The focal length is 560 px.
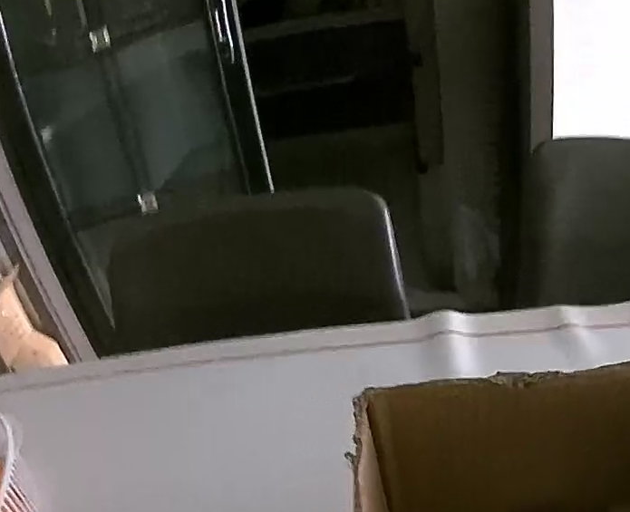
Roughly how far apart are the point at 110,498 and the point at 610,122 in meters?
1.326

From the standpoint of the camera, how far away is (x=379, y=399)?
28.8 cm

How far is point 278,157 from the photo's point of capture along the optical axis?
3.201m

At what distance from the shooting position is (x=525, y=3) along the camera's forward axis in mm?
1143

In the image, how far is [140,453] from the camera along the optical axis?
499mm

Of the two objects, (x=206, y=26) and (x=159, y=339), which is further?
(x=206, y=26)

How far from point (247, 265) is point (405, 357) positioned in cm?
21.9

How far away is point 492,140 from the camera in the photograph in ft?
4.991

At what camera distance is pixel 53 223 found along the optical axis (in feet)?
5.374

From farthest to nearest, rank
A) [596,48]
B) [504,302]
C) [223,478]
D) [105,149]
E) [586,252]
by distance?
[504,302]
[105,149]
[596,48]
[586,252]
[223,478]

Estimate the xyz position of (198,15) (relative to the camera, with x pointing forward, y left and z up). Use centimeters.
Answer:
(131.8, 31.5, 62.3)

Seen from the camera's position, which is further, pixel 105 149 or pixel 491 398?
pixel 105 149

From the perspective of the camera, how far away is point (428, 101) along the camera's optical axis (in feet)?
4.953

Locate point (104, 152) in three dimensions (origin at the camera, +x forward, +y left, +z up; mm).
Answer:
(1539, 614, 326)

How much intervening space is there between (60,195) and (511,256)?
1403 millimetres

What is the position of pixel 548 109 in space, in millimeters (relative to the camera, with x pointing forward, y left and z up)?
(1229, -531, 378)

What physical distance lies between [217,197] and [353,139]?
1.763 m

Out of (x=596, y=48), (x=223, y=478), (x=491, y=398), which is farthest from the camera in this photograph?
(x=596, y=48)

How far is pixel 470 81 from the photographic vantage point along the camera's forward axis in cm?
145.0

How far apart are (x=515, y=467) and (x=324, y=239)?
36.3 cm

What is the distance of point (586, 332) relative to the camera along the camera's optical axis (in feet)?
1.680

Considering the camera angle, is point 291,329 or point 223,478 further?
point 291,329

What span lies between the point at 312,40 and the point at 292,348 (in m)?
2.671
